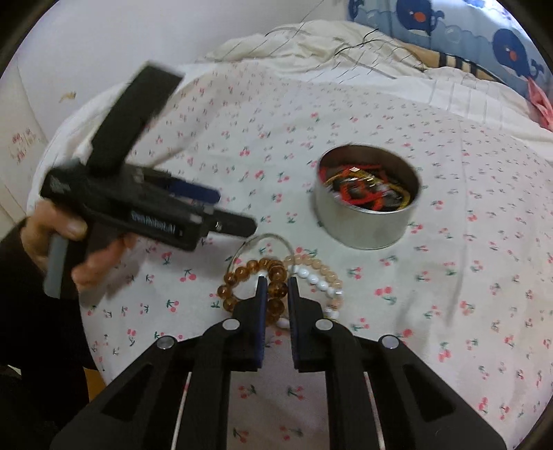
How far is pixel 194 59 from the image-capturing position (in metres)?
0.549

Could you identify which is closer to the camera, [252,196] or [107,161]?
[107,161]

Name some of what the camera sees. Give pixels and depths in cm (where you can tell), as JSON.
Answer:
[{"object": "whale-print pillow", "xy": [484, 37]}, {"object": "thin silver bangle", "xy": [257, 239]}, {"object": "round metal tin", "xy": [366, 221], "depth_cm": 15.3}, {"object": "white bead bracelet", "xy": [315, 279]}, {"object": "amber bead bracelet", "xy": [273, 281]}]

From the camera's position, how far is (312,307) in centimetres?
9.2

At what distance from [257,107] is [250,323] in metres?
0.412

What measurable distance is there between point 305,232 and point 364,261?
0.061 m

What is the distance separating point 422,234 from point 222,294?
0.184m

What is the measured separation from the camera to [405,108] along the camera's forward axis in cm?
31.7

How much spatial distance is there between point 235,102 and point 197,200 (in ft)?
1.150

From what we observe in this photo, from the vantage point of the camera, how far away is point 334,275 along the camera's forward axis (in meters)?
0.167

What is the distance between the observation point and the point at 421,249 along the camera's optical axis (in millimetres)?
158

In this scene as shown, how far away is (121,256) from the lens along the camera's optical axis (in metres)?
0.142

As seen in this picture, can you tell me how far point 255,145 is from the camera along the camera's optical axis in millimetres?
304

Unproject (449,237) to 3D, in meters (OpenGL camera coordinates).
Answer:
(0.163, -0.005, -0.152)

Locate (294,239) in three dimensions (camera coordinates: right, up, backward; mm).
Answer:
(16, -7, -195)

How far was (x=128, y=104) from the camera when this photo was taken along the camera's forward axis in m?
0.086

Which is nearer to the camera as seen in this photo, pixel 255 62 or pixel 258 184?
pixel 258 184

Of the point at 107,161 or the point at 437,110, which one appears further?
the point at 437,110
